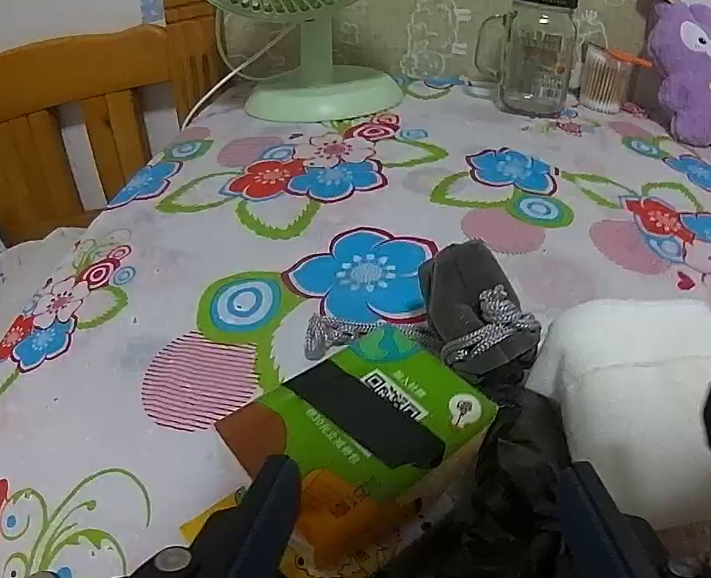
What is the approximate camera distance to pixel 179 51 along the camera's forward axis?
55.4 cm

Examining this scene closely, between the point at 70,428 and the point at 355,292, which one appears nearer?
the point at 70,428

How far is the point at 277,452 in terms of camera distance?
5.12 inches

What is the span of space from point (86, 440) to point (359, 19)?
1.863 feet

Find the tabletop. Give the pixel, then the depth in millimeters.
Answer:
(342, 212), 320 millimeters

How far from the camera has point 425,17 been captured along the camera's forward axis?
1.815 ft

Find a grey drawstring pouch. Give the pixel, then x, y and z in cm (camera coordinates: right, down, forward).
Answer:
[477,307], at (4.6, 0.7, 18.1)

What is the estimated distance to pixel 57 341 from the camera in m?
0.236

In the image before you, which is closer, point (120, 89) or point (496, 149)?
point (496, 149)

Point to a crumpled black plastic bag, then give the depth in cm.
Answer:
[493, 562], 11.5 cm

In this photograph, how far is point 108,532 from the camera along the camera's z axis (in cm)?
15.2

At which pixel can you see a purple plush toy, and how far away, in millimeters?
(704, 76), 427 millimeters

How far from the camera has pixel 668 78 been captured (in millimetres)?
463

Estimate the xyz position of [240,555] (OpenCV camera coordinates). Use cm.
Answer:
(-2.1, 4.5, 7.5)

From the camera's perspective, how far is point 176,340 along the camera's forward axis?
23.1 centimetres

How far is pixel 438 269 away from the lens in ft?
0.632

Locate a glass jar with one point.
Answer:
(533, 52)

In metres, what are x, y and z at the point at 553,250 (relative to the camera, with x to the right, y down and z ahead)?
(0.119, -0.025, 0.278)

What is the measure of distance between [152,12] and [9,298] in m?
0.405

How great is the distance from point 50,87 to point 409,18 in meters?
0.525

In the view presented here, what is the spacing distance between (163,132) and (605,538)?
28.85 inches

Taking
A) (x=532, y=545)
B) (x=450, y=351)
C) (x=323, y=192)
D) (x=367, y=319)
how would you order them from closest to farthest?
1. (x=532, y=545)
2. (x=450, y=351)
3. (x=367, y=319)
4. (x=323, y=192)
